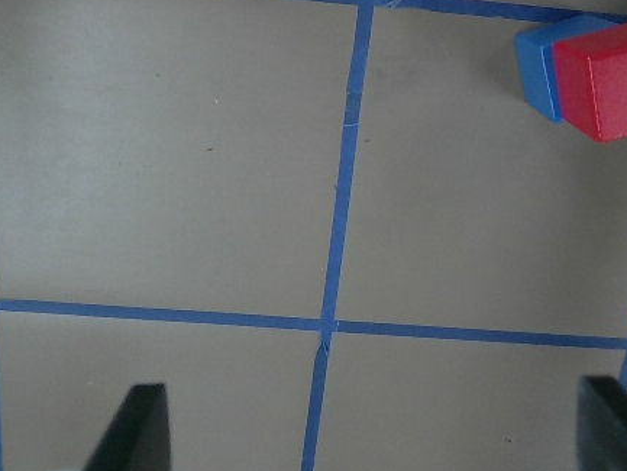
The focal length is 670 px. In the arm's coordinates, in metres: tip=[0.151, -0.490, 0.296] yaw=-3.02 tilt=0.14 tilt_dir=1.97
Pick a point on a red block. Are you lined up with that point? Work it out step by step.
Red block: pixel (620, 73)
Where the gripper would land: (319, 129)
Offset right in the picture ≈ 0.154 m
Offset up in the picture ≈ 0.046 m
Picture right, in the arm's axes = (cos(yaw), sin(yaw)) = (cos(-3.02), sin(-3.02)) = (-0.993, -0.121)
Picture up, in the arm's axes = (-sin(yaw), cos(yaw)) = (0.121, -0.993)
Move = offset right * picture right + offset up * picture up = 0.154 * (-0.993, -0.121) + 0.046 * (0.121, -0.993) = (-0.147, -0.064) m
Target = tip + move = (0.151, -0.490) + (-0.147, -0.064) = (0.004, -0.554) m
Length of the move = sqrt((-0.147)^2 + (-0.064)^2) = 0.160 m
Lined up (within 0.02 m)? 0.160 >= 0.02, so no
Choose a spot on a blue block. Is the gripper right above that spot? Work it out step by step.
Blue block: pixel (536, 42)
Where the gripper would land: (319, 129)
Offset right in the picture ≈ 0.131 m
Offset up in the picture ≈ 0.058 m
Picture right, in the arm's axes = (cos(yaw), sin(yaw)) = (cos(-3.02), sin(-3.02)) = (-0.993, -0.121)
Picture up, in the arm's axes = (-sin(yaw), cos(yaw)) = (0.121, -0.993)
Move = offset right * picture right + offset up * picture up = 0.131 * (-0.993, -0.121) + 0.058 * (0.121, -0.993) = (-0.123, -0.073) m
Target = tip + move = (0.151, -0.490) + (-0.123, -0.073) = (0.028, -0.563) m
Length of the move = sqrt((-0.123)^2 + (-0.073)^2) = 0.143 m
Lined up (within 0.02 m)? 0.143 >= 0.02, so no
